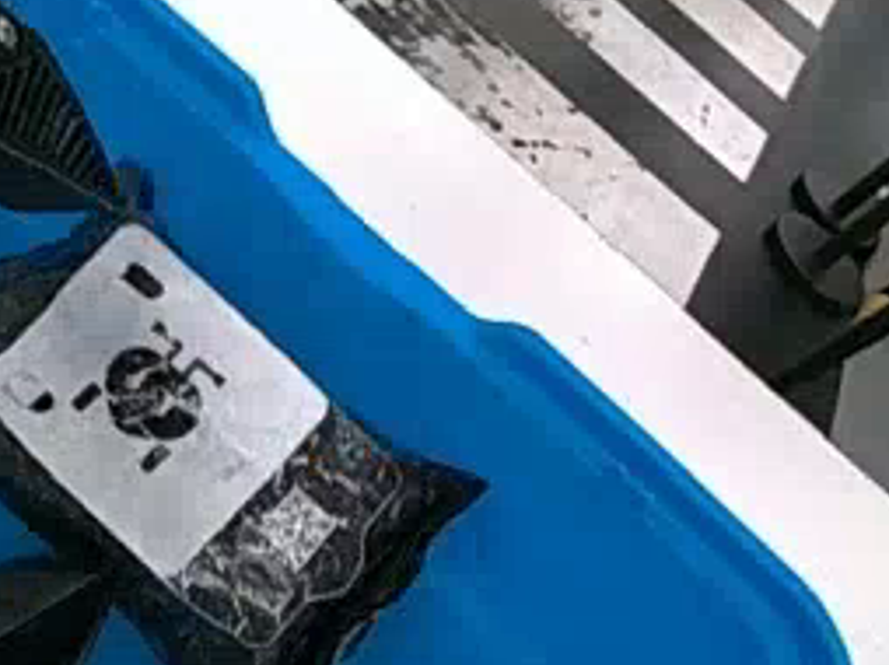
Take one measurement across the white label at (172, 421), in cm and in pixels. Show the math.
Physical size ≈ 6.2 cm
Edge pixels: (53, 302), (246, 495)
Apparent size = √((246 - 53)² + (495 - 302)²) = 273 px
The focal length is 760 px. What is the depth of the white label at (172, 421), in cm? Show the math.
Depth = focal length · physical size / apparent size = 760 · 6.2 / 273 = 17.3 cm
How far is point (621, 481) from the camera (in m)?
0.185
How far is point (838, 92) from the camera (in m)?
2.951
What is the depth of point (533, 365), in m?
0.187
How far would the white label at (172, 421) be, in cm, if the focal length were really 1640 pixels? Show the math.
Depth = focal length · physical size / apparent size = 1640 · 6.2 / 273 = 37.2 cm
